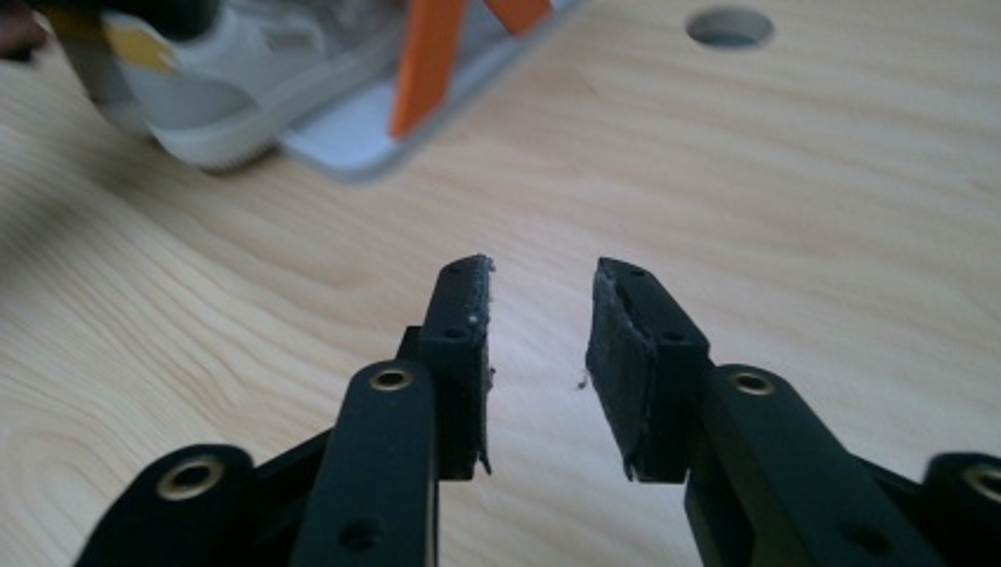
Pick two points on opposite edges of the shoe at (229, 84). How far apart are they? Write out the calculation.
True size ≈ 12.4 cm
Edges: (134, 94), (383, 69)
Size in pixels = √((383 - 134)² + (94 - 69)²) = 250 px
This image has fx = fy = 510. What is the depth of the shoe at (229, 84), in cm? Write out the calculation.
Distance = focal length · true size / size in pixels = 510 · 12.4 / 250 = 25.3 cm
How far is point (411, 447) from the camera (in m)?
0.06
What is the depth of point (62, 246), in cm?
26.6
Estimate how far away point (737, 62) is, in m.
0.28
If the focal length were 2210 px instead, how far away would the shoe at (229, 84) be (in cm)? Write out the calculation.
Distance = focal length · true size / size in pixels = 2210 · 12.4 / 250 = 109.6 cm
